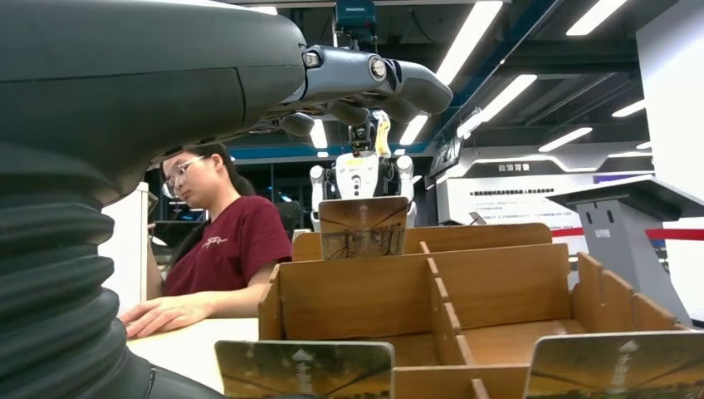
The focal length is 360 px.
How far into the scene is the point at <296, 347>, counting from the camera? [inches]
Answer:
3.8
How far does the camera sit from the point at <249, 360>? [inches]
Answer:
3.9
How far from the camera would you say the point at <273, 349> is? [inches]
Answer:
3.8
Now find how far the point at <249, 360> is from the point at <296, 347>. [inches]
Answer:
0.6
